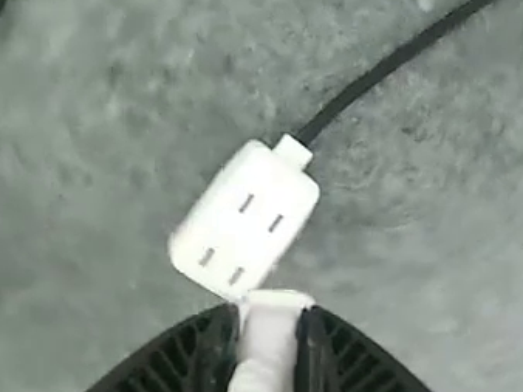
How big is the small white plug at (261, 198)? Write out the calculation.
Real size ≈ 5.7 cm
Opposite edges: (199, 284), (301, 145)
Size in the image = √((301 - 199)² + (284 - 145)²) = 172 px
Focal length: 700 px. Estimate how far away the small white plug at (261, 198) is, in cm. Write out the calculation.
Distance from the camera = focal length × real size / size in the image = 700 × 5.7 / 172 = 23.2 cm
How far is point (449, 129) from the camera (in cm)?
25.1
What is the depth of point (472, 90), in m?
0.248
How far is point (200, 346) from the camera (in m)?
0.115
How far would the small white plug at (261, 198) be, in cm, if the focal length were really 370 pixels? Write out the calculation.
Distance from the camera = focal length × real size / size in the image = 370 × 5.7 / 172 = 12.3 cm
